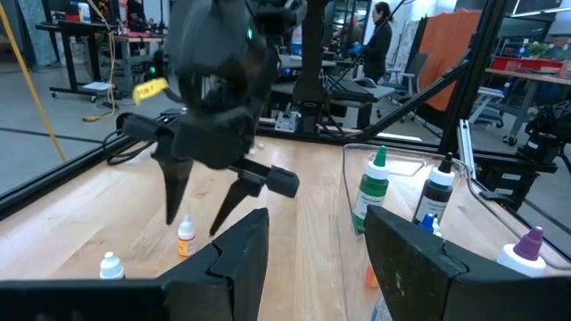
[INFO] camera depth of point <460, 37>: 3.09 metres
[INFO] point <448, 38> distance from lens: 3.32 metres
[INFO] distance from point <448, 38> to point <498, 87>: 1.40 metres
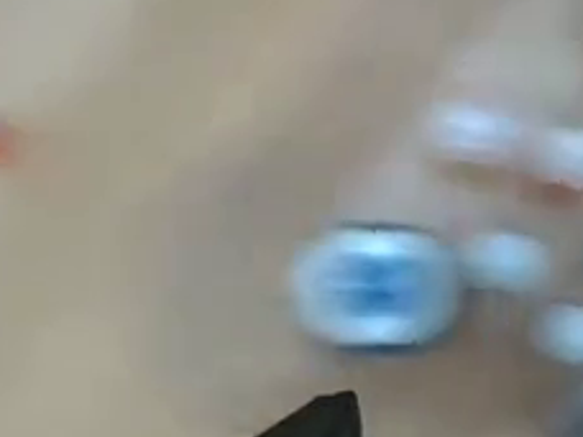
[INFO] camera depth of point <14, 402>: 0.32 metres
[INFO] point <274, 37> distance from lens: 0.31 metres
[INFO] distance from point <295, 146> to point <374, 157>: 0.03 metres
